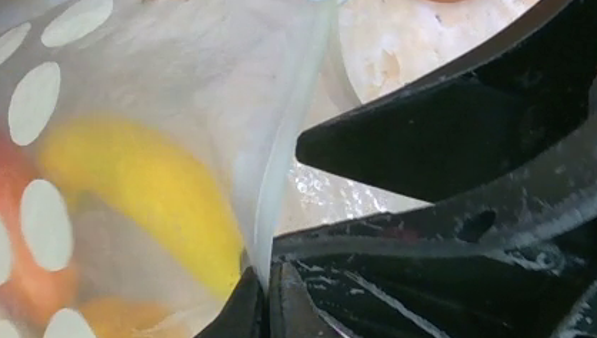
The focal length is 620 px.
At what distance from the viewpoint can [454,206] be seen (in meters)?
0.14

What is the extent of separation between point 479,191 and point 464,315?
3.4cm

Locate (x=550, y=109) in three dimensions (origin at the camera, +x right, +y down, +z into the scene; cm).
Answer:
(7.1, -1.7, 17.9)

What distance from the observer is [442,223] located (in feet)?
0.44

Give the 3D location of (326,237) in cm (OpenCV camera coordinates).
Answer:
(0.7, 1.7, 15.6)

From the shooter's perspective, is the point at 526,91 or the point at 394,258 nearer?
the point at 394,258

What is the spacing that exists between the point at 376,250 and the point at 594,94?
8.0cm

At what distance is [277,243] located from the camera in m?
0.17

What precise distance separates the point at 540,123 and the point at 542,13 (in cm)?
3.3

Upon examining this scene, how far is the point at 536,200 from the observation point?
0.381 feet

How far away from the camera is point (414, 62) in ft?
1.44

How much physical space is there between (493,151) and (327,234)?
6.8cm

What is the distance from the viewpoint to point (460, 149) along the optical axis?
0.20 meters

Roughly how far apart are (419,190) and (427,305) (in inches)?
2.71

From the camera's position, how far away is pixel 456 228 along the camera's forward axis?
131 mm

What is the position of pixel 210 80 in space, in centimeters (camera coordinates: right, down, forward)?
(-2.7, -2.7, 18.8)

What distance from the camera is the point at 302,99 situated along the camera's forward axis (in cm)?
16.8

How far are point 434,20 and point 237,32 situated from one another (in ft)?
0.95

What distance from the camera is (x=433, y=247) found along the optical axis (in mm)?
134
